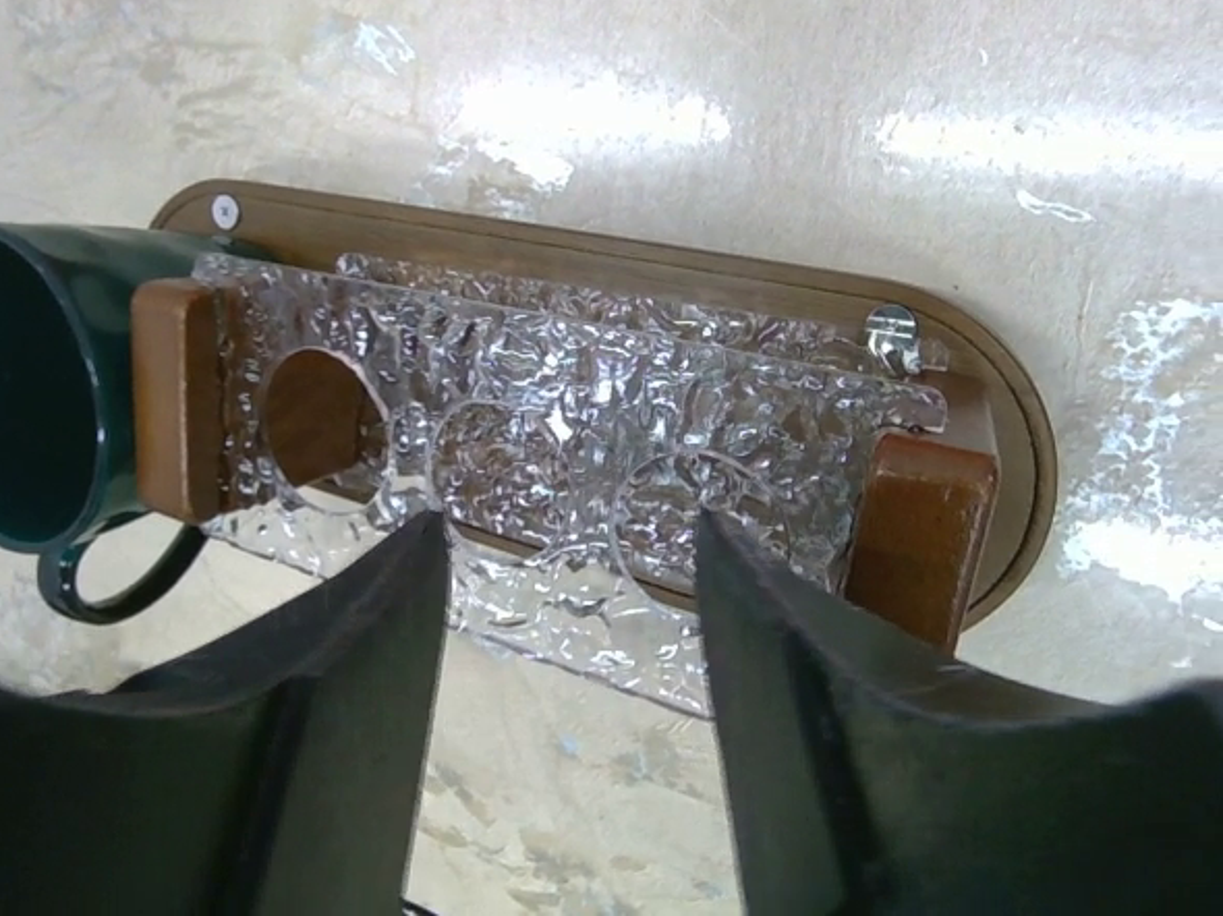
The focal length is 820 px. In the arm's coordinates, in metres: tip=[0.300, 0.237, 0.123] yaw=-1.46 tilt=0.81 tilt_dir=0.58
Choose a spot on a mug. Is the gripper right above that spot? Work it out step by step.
Mug: pixel (13, 313)
Where the gripper would land: (604, 507)
Error right in the picture ≈ -0.200 m
Error up in the picture ≈ 0.036 m
Picture right, in the arm's axes = (cos(yaw), sin(yaw)) = (cos(-1.46), sin(-1.46)) = (0.111, -0.994)
Picture up, in the arm's axes = (-sin(yaw), cos(yaw)) = (0.994, 0.111)
Move = error right * picture right + error up * picture up = -0.200 * (0.111, -0.994) + 0.036 * (0.994, 0.111) = (0.014, 0.203) m
New position = tip + move = (0.300, 0.237) + (0.014, 0.203) = (0.314, 0.440) m
Length of the move = sqrt(0.014^2 + 0.203^2) = 0.203 m
Lined up (within 0.02 m)? 0.203 >= 0.02, so no
